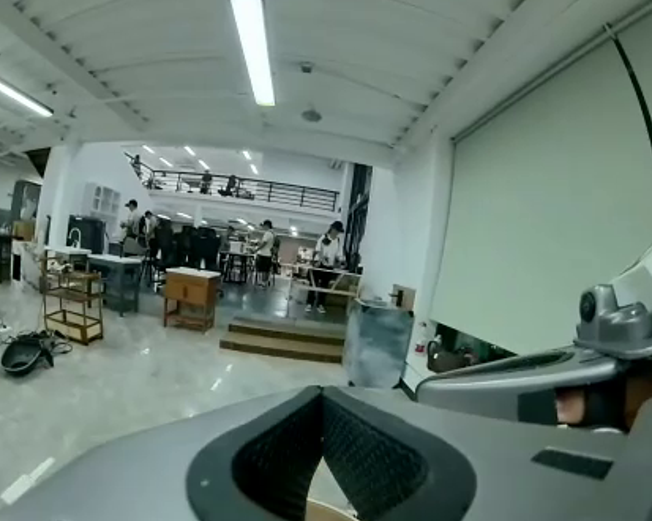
Guess how far the spot at (245, 300) is from the lens. Use meters. Answer in a sentence.
The camera sees the spot at (245, 300) at a depth of 3.70 m.
The spot at (210, 302): less than 1.2 m from camera? (yes/no)
No
the spot at (515, 324) further than 3 m from cam
(yes/no)
No
Say the depth of the spot at (318, 223). Use meters. Answer in a sentence.
The camera is separated from the spot at (318, 223) by 4.70 m.
is the camera less than 1 m away from the spot at (348, 127)
(yes/no)
No
Depth of the spot at (187, 398) from the viewer in meters? Answer in a sentence.
The picture puts the spot at (187, 398) at a depth of 1.38 m.
